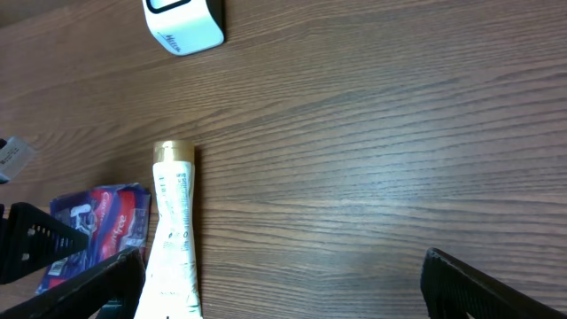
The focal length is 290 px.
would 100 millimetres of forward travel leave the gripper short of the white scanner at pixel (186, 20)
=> yes
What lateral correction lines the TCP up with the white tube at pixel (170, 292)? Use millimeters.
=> 121 millimetres to the left
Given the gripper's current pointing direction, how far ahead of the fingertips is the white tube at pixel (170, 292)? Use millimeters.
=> 148 millimetres
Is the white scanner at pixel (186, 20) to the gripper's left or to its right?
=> left
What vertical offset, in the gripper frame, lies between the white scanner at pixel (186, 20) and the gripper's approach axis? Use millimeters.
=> 79 millimetres up
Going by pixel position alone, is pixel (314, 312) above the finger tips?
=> no
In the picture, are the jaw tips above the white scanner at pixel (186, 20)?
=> no
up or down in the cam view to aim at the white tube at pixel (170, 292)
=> down
